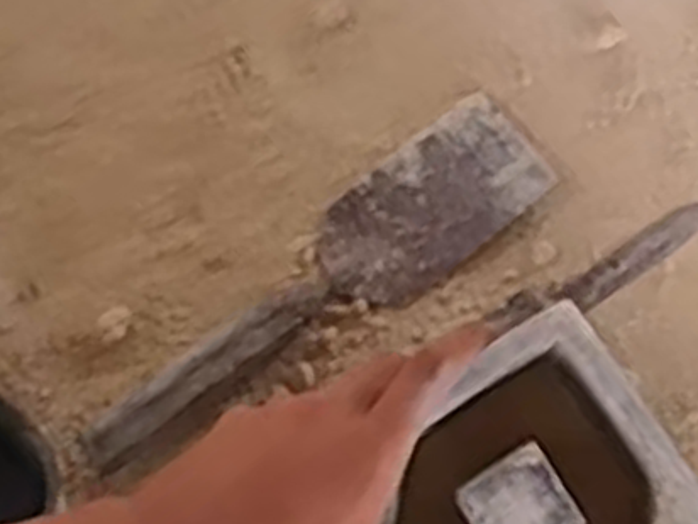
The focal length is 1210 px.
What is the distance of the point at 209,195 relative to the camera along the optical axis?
0.660 m

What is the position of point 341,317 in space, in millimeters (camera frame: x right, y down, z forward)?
(-3, 29, 635)

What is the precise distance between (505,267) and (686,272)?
9.5 cm

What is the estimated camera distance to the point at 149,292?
65.2 centimetres

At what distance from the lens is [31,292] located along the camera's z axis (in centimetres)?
65.6

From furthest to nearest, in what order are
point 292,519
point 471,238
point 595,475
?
point 471,238 > point 595,475 > point 292,519

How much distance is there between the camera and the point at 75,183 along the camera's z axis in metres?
0.667

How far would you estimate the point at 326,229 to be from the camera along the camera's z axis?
25.48 inches

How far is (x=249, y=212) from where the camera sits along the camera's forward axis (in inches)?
25.79

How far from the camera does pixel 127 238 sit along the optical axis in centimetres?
65.9

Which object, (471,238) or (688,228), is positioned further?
(471,238)

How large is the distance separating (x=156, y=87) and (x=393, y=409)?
11.07 inches

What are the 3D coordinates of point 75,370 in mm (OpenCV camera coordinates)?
(-141, 55, 647)

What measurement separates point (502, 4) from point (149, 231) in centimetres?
23.1

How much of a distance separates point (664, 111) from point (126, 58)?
0.979 ft

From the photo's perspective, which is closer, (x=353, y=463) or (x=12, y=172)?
(x=353, y=463)

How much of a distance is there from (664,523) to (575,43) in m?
0.290

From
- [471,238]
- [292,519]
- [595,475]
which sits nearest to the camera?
[292,519]

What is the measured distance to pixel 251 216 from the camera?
65.5cm

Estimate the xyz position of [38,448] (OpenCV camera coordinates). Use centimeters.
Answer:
(-15.4, 9.3, 63.0)

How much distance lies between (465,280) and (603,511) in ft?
0.497

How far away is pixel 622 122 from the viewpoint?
2.124ft
